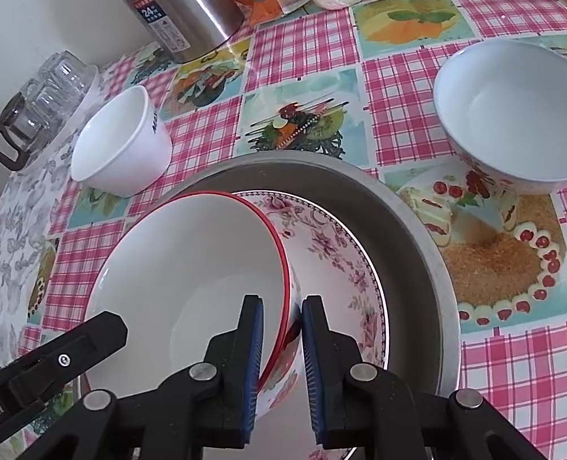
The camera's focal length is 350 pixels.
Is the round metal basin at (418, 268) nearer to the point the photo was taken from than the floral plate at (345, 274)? yes
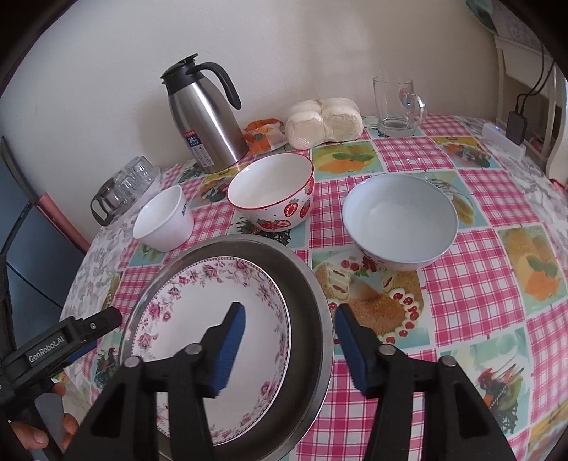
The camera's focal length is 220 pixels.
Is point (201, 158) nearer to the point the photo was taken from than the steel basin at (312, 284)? no
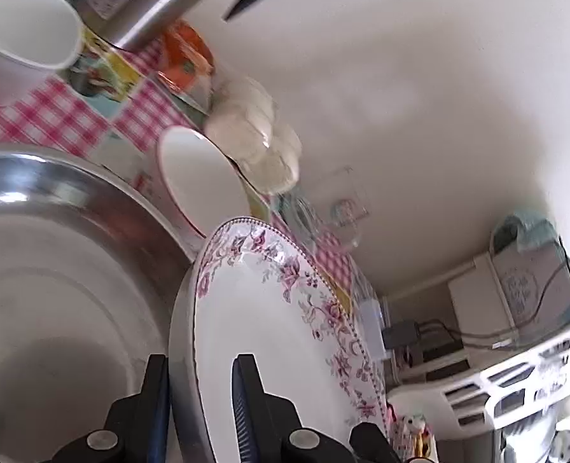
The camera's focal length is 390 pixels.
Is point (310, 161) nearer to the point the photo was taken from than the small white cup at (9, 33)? no
